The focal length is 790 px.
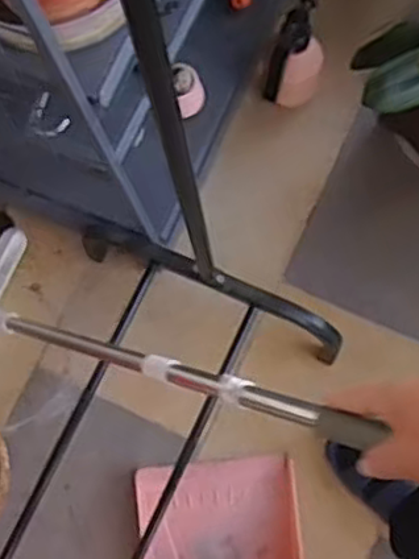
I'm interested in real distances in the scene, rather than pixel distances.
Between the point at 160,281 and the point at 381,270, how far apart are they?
0.35 meters

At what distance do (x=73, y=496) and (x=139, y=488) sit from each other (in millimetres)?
104

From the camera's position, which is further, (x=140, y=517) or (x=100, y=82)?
(x=140, y=517)

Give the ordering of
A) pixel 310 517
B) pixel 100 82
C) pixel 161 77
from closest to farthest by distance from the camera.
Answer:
1. pixel 161 77
2. pixel 100 82
3. pixel 310 517

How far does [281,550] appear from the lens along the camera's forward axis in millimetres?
1178

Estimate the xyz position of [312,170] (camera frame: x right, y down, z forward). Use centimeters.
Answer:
(17.4, -18.2, 133.3)

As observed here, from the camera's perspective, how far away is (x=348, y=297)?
4.197 feet

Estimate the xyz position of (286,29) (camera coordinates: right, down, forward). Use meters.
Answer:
(0.115, -0.373, 1.193)

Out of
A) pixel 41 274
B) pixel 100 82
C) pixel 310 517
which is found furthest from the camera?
pixel 41 274

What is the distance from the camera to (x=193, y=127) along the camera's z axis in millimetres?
1276

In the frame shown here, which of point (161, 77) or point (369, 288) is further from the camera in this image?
point (369, 288)

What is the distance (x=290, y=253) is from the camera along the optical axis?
4.305ft

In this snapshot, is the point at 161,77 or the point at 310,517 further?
the point at 310,517

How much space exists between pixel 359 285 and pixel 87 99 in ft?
2.00

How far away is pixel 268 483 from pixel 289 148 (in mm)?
547

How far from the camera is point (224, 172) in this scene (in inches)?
51.68

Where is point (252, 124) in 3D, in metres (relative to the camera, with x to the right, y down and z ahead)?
(0.071, -0.256, 1.317)

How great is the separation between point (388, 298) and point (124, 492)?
1.697 feet

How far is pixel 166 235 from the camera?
47.12 inches

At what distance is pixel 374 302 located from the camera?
1273mm

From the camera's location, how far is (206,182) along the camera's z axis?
4.272ft

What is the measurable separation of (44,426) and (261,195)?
0.51 m

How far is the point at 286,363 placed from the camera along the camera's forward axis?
49.76 inches
